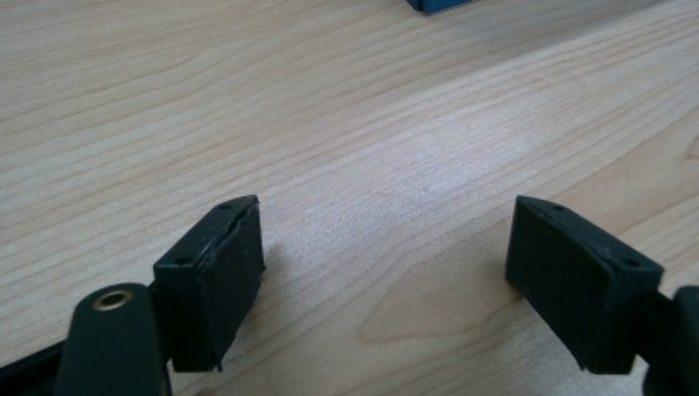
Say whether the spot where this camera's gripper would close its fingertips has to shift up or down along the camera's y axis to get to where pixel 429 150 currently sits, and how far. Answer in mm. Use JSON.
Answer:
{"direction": "up", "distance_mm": 23}

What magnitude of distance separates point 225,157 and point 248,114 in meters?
0.020

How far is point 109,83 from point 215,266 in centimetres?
11.9

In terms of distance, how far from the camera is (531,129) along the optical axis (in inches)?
5.09

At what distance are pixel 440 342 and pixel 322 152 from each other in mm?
70

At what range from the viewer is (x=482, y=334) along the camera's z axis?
9.5 cm

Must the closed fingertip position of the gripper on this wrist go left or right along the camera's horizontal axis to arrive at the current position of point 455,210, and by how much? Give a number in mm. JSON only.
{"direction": "right", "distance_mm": 23}

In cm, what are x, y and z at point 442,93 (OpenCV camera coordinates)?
(3.7, -4.0, 13.8)

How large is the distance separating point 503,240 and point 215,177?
9.4 cm

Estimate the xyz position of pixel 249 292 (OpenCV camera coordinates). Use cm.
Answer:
(-2.4, 2.3, 8.8)

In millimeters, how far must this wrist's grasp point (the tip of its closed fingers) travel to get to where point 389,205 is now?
5

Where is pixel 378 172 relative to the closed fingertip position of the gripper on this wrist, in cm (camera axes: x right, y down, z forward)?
(0.0, -1.5, 0.7)

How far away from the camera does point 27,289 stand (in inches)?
3.95

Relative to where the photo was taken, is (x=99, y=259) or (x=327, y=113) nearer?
(x=99, y=259)

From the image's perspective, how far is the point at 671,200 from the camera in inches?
4.51

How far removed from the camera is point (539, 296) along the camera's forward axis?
7.7 centimetres

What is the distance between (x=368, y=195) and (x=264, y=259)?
0.124ft

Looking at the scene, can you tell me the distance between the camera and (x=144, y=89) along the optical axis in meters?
0.139

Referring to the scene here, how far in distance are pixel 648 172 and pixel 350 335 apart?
0.114 m

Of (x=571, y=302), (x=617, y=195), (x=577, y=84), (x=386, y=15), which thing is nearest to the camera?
(x=571, y=302)

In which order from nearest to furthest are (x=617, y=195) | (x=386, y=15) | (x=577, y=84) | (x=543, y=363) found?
(x=543, y=363)
(x=617, y=195)
(x=577, y=84)
(x=386, y=15)

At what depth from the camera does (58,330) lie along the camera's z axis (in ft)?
0.311

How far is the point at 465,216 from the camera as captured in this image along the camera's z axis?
0.112 metres

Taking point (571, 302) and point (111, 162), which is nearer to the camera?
point (571, 302)

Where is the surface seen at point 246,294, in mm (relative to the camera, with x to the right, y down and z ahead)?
(-23, 22, 82)

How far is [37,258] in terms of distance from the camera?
10.5cm
